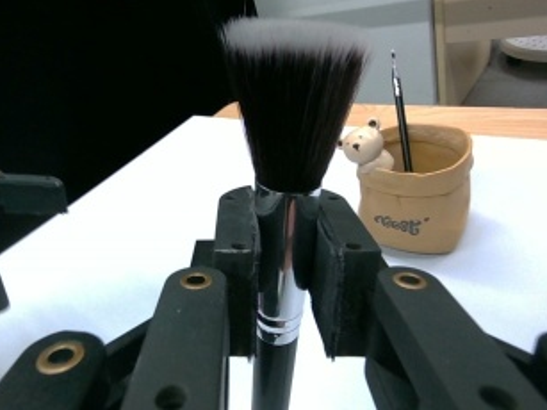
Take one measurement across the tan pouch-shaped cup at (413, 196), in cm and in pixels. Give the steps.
Physical size ≈ 9.6 cm
Edges: (409, 250), (419, 125)
Size in the image = √((419 - 409)² + (250 - 125)²) = 125 px
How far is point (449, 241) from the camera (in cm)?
27.6
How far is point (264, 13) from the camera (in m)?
1.645
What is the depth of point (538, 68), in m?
1.633
